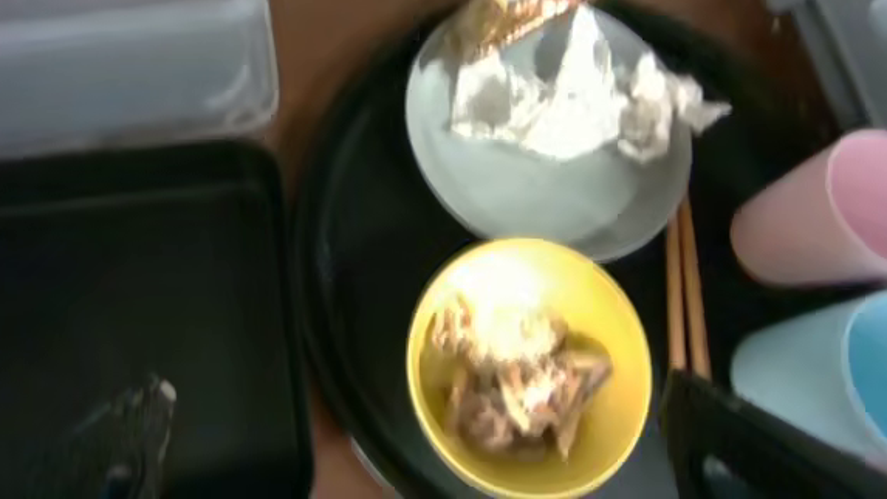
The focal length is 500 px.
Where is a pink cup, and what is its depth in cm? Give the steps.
Pixel: (824, 230)
Edges: (821, 152), (825, 282)
Span in pixels = √((825 − 821)² + (282 − 152)²) = 130 px
Physical span ≈ 7.2 cm
Distance from the camera = focal length × physical span / span in pixels = 500 × 7.2 / 130 = 27.7 cm
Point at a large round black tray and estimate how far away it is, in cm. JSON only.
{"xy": [380, 236], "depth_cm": 29.7}
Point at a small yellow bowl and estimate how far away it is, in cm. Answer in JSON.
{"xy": [506, 271], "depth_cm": 27.5}
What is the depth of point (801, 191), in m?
0.271
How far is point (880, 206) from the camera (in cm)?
28.0
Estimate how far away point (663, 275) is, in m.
0.315
